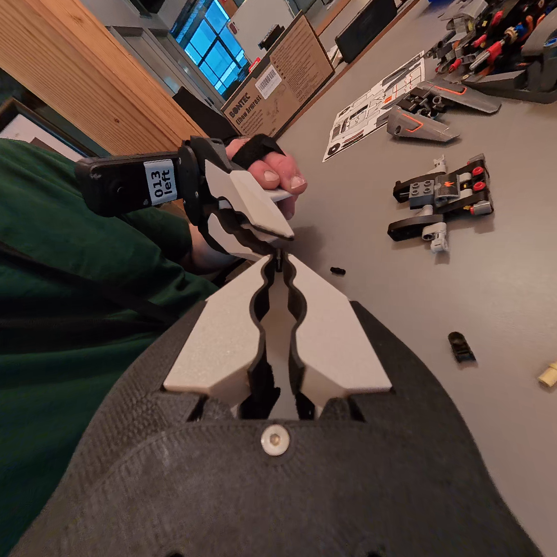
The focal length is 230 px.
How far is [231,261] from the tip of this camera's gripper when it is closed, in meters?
0.32

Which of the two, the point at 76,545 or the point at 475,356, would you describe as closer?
the point at 76,545

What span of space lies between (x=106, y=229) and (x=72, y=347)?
14.7 cm

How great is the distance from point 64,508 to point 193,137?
0.742 ft

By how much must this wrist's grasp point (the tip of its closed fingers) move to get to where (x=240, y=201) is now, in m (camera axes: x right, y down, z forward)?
(-0.026, -0.038, 0.008)

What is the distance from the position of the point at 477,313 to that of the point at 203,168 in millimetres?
219

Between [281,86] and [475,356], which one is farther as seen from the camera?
[281,86]

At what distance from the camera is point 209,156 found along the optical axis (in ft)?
0.60

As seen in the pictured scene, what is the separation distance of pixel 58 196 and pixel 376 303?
13.95 inches

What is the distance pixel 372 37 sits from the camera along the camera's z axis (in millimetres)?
540

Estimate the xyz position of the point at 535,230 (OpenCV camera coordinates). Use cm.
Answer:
(15.1, -2.8, 13.7)

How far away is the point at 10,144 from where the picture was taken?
0.26 metres

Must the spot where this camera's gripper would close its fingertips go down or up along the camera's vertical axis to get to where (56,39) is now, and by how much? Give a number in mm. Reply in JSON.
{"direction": "up", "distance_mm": 471}

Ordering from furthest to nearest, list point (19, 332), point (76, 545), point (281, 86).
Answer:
point (281, 86)
point (19, 332)
point (76, 545)

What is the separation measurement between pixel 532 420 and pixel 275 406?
15.2cm

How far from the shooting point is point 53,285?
218 mm

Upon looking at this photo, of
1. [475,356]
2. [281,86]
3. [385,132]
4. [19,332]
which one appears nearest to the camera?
[475,356]

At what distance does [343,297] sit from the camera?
9.7 centimetres

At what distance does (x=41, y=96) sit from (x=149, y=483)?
2.821 ft

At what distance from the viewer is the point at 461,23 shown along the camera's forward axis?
23.3 cm

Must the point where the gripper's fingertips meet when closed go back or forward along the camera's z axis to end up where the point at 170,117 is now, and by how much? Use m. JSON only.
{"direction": "forward", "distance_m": 0.468}

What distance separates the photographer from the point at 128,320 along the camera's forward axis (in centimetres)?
24.4

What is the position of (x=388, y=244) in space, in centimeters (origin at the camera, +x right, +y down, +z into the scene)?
(9.6, -3.0, 20.5)

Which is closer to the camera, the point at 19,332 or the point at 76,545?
the point at 76,545

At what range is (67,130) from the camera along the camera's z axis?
2348mm

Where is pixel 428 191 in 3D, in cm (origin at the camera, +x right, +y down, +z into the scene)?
(11.3, -6.5, 17.5)

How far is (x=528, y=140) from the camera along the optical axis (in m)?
0.17
